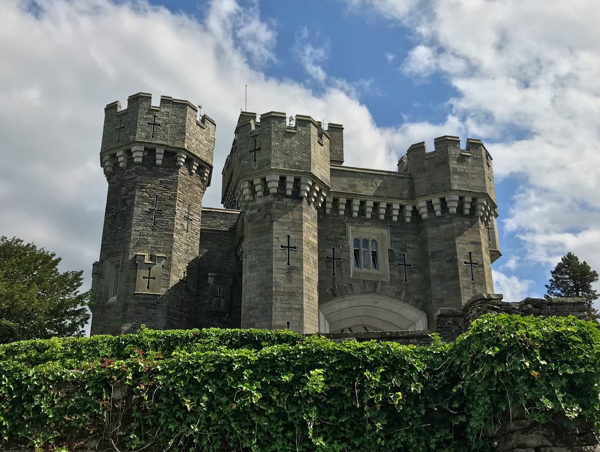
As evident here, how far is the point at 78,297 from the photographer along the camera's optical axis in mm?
20000

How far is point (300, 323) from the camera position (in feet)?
57.8

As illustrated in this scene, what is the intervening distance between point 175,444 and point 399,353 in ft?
13.0

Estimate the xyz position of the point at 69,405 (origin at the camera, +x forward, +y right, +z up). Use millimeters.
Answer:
(9883, -3841, -2998)

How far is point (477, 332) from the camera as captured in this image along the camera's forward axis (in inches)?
371

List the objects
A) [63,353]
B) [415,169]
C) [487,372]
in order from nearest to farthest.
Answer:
[487,372] → [63,353] → [415,169]

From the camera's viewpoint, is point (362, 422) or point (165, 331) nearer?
point (362, 422)

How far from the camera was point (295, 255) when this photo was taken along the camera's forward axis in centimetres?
1850

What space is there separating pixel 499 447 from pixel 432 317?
1085cm

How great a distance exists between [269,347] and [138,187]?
1224cm

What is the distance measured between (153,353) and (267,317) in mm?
6776

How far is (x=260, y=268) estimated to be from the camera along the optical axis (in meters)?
18.3

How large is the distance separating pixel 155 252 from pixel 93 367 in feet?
32.9

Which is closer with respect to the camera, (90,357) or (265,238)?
(90,357)

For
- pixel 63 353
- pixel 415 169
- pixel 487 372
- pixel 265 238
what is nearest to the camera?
pixel 487 372

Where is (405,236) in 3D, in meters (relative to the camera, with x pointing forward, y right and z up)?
(21.30, 3.77, -0.38)

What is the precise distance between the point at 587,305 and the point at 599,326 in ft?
3.70

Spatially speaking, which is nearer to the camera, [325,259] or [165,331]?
[165,331]

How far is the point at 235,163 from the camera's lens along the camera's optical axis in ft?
73.5

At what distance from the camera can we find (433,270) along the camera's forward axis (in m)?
20.4

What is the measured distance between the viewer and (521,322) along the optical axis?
9195mm

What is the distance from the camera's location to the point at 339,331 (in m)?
20.3

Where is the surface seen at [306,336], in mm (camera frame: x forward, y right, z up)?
(13953, 149, -2595)
